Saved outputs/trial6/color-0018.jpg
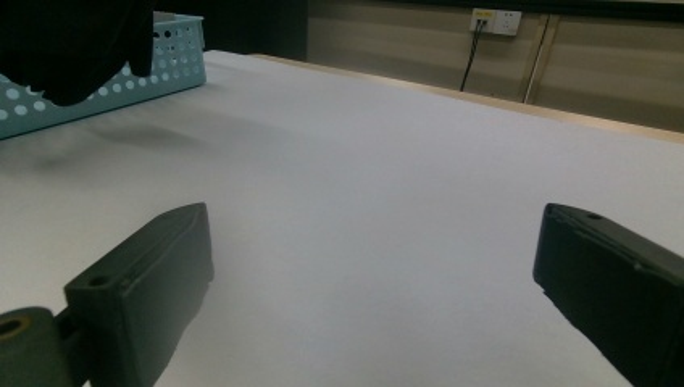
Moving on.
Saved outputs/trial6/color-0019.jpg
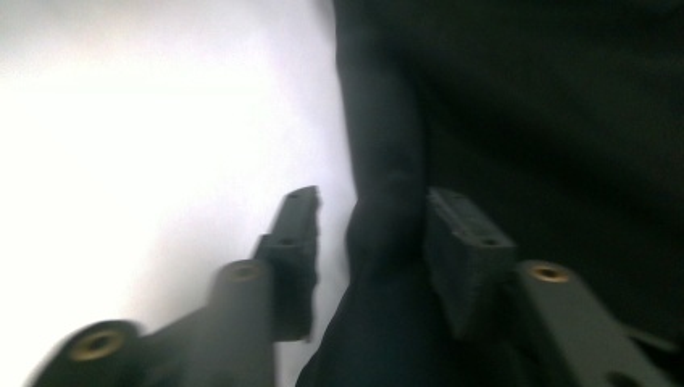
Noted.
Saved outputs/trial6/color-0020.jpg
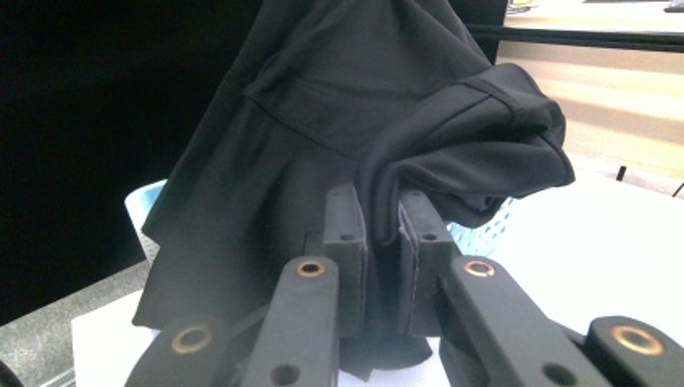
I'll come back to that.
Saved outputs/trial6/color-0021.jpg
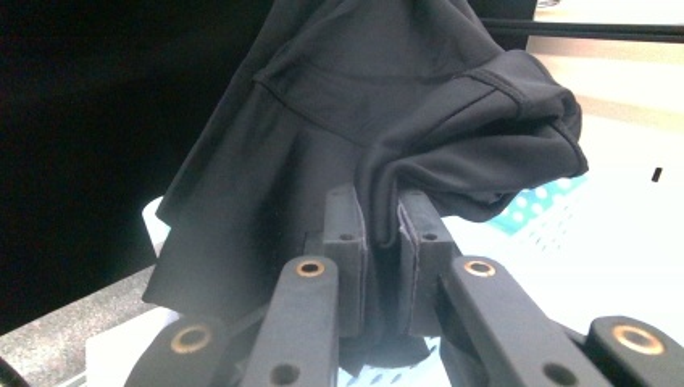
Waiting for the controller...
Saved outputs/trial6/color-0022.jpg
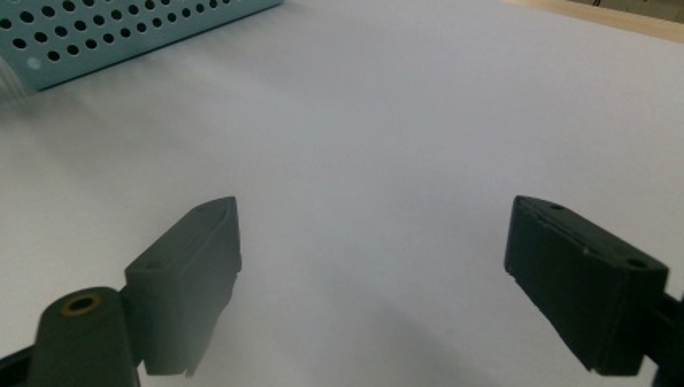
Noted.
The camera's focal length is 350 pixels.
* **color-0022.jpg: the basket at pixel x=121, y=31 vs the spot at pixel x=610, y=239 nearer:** The spot at pixel x=610, y=239
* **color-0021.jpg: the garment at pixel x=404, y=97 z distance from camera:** 16.7cm
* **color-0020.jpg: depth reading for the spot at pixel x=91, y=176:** 87.7cm
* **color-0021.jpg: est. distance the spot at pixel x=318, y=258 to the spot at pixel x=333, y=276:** 0.7cm
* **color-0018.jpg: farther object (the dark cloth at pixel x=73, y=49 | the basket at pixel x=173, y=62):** The basket
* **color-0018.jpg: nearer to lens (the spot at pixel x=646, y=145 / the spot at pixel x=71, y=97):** The spot at pixel x=71, y=97
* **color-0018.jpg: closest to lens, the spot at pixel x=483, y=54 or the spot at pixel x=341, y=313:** The spot at pixel x=341, y=313
